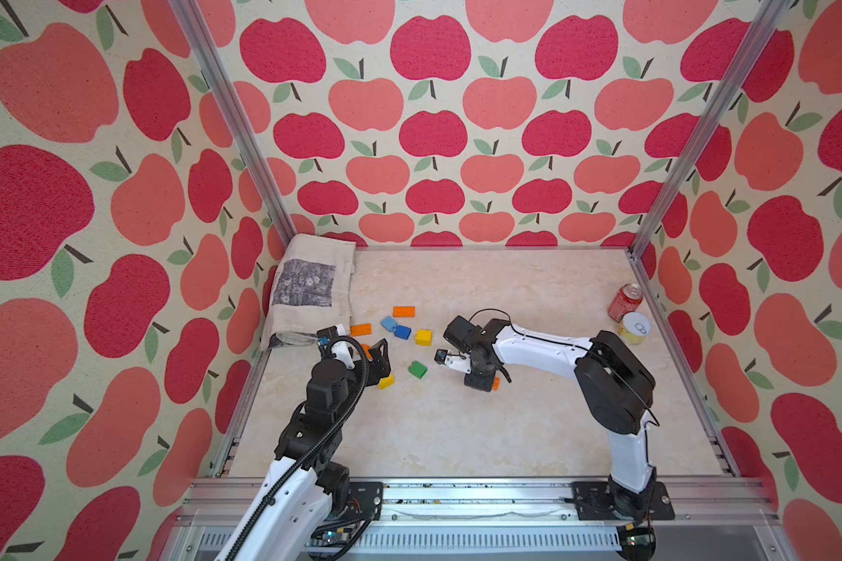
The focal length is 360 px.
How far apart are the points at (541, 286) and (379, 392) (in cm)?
58.8
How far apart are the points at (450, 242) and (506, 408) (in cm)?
61.2
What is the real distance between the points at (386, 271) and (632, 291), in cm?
74.5
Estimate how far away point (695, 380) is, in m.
0.974
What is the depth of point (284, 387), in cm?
92.0
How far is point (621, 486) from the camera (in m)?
0.645
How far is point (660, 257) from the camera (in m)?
1.146
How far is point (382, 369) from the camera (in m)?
0.723
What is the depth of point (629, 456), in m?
0.585
